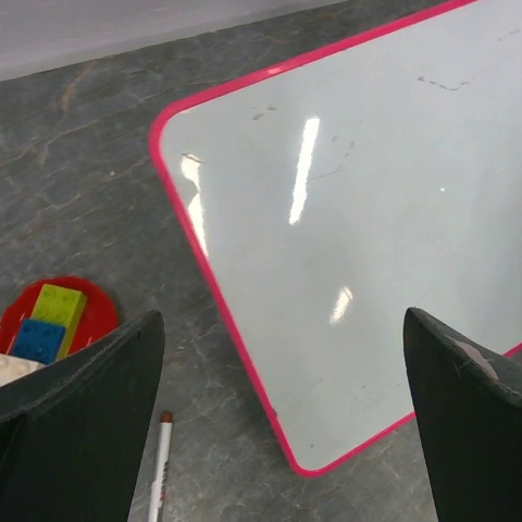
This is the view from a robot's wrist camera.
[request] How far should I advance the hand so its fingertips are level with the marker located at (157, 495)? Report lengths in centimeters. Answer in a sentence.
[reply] Only counting the approach direction, the marker located at (157, 495) is forward of the fingertip plane by 1.5 cm.
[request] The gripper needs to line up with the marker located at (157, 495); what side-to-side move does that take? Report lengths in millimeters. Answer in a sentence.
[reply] Centering the tool tip on the marker located at (157, 495) calls for a sideways translation of 103 mm left.
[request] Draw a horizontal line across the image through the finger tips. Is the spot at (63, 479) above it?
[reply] No.
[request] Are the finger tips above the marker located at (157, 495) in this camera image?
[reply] Yes.
